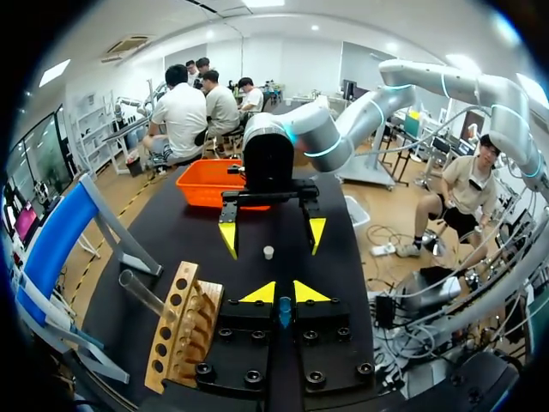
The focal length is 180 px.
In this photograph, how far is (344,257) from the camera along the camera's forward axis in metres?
0.414

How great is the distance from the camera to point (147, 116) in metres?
1.790

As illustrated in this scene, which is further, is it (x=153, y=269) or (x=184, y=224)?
(x=184, y=224)

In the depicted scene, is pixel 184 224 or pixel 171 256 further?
pixel 184 224

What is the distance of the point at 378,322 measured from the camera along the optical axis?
2.788 ft

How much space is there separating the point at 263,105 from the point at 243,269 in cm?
294.9

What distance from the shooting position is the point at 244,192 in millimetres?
253

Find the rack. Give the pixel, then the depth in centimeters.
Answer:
[176, 330], 19.5 centimeters

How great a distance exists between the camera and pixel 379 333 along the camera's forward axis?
0.798 m

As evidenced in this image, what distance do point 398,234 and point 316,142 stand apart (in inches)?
63.36

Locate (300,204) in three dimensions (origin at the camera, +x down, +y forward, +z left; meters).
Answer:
(-0.015, 0.262, -0.025)

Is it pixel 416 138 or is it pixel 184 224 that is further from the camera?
pixel 416 138

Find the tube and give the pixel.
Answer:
[141,293]

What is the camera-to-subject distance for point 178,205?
1.699ft

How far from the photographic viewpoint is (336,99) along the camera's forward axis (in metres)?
3.814

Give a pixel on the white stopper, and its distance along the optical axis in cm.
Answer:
(268, 252), 38.6 cm

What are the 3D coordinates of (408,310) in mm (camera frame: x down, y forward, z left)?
(584, 808, -766)

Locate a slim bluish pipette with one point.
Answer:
(283, 312)

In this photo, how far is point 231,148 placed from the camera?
8.603 feet

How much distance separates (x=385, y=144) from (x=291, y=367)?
13.897 feet

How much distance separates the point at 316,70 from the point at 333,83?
59.0 centimetres
